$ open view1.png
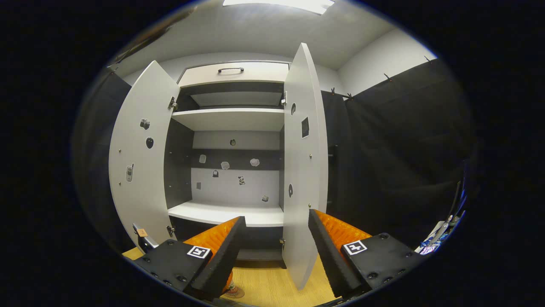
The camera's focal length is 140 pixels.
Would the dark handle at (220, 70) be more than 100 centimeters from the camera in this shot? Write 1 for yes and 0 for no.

0

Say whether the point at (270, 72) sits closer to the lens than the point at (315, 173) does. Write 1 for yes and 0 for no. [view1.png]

0

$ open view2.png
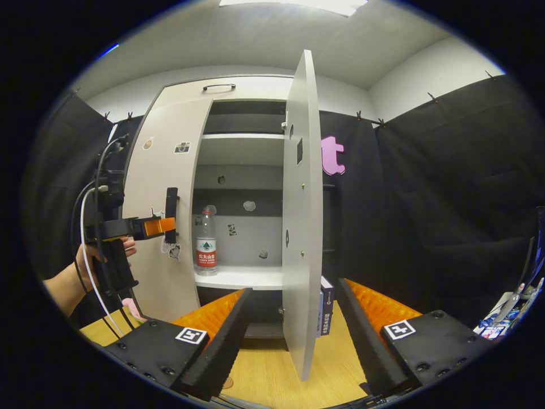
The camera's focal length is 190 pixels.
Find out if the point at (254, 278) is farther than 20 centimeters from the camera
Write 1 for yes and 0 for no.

1

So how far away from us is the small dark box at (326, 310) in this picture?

59 centimeters

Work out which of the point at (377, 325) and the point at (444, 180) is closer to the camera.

The point at (377, 325)

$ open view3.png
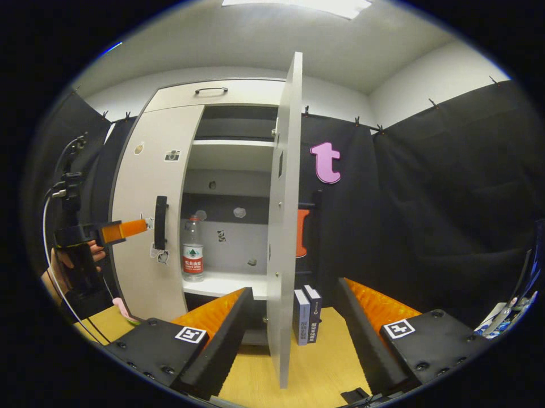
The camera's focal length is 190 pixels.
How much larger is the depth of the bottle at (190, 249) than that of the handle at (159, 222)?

14 centimeters

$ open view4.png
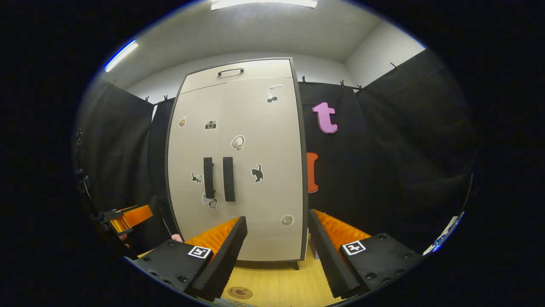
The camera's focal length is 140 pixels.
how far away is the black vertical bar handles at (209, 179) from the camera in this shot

42 centimeters

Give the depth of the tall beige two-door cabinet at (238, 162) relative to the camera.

44 centimeters

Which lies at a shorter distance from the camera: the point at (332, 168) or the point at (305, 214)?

The point at (305, 214)

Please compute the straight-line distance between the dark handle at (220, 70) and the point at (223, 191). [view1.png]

73 centimeters

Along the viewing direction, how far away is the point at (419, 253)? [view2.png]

73 centimeters

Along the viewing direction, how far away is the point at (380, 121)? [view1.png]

79 centimeters

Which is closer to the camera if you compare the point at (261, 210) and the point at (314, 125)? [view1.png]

The point at (314, 125)

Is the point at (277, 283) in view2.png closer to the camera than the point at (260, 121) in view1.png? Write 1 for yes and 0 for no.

1

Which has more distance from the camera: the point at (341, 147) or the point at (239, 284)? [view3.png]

The point at (341, 147)

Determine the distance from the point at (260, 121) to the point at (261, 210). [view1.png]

50 centimeters

